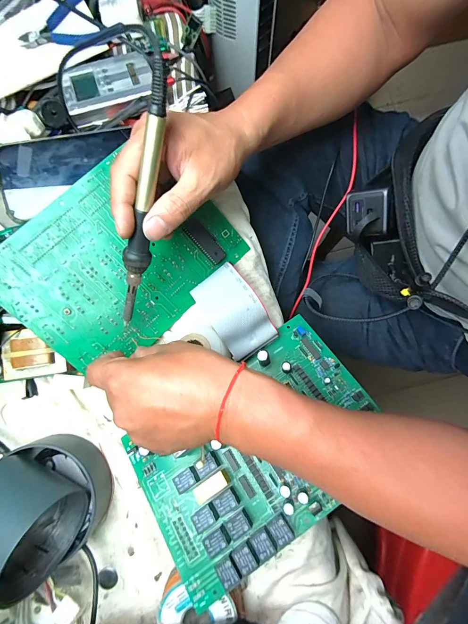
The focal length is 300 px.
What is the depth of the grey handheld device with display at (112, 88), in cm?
34.7
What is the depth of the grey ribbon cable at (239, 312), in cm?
29.8
